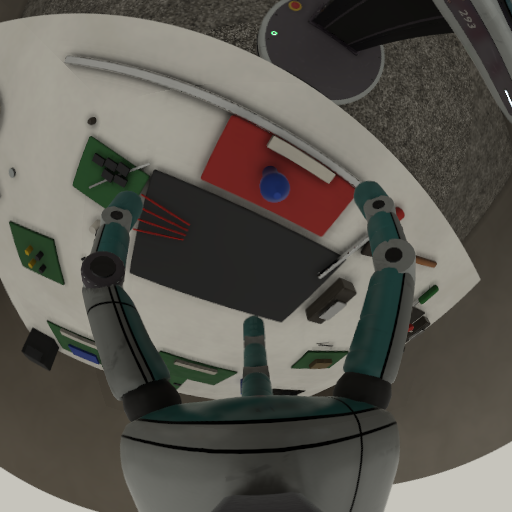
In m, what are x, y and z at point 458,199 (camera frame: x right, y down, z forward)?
(1.601, -0.447, 1.196)

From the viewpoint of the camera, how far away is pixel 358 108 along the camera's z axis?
2.881 feet

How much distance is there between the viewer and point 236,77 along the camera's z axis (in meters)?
0.274

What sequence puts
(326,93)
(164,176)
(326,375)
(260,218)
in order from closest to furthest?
1. (164,176)
2. (260,218)
3. (326,93)
4. (326,375)

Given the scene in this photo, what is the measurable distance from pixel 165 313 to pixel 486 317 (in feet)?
7.290

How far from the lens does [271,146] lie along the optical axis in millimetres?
325

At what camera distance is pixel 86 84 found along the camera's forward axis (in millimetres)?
234

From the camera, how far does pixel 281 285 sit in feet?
1.860

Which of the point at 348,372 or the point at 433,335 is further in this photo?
the point at 433,335

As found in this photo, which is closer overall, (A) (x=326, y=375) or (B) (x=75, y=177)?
(B) (x=75, y=177)

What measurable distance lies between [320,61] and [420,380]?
2379 millimetres

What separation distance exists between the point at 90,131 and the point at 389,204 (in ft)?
1.591

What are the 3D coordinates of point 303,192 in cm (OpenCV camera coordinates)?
(8.9, -11.9, 39.7)

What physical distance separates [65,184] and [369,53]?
109.6 centimetres

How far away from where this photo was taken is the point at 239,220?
439mm

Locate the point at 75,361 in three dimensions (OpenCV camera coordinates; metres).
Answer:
(-1.353, 0.791, 1.140)

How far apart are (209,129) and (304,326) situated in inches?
25.61

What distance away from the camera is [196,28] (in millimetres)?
601

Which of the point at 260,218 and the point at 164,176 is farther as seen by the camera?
the point at 260,218

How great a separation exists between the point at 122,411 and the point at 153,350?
1.768m

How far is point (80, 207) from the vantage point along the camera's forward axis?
0.396 metres

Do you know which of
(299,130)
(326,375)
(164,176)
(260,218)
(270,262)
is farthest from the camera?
(326,375)

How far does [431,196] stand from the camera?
119.5cm
